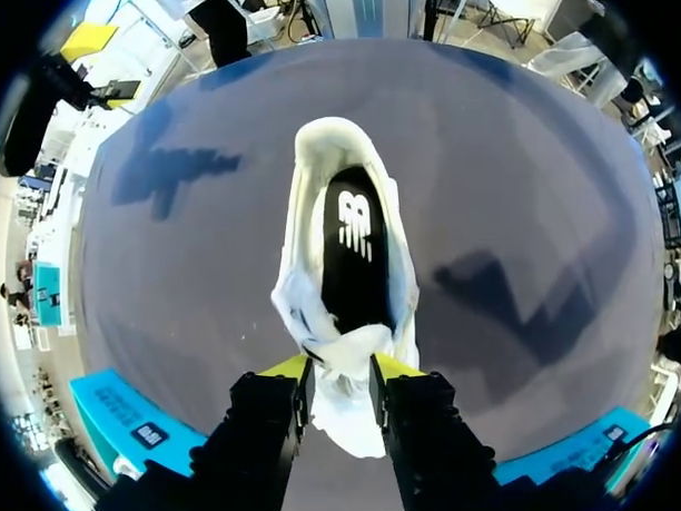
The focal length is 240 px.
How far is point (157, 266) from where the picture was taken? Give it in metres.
0.275 metres.
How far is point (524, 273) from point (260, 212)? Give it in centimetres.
30.4 centimetres.
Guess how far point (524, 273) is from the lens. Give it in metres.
0.201 metres.
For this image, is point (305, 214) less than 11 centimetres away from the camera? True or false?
False.
